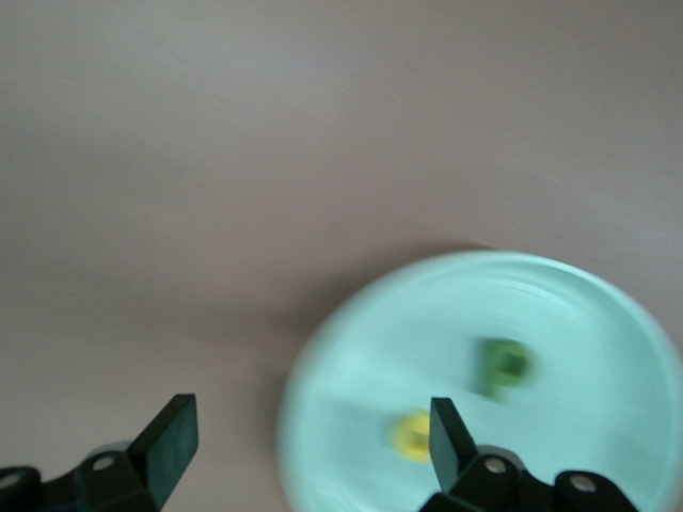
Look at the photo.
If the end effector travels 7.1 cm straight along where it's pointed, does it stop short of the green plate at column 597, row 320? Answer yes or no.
No
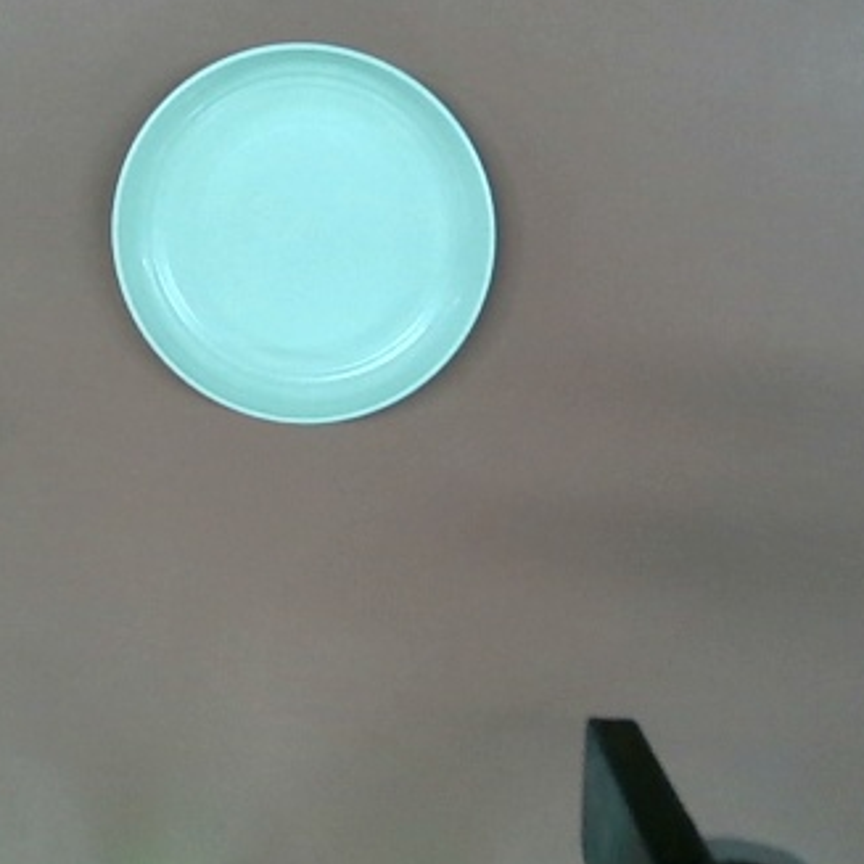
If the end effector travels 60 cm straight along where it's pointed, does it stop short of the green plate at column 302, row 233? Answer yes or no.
No
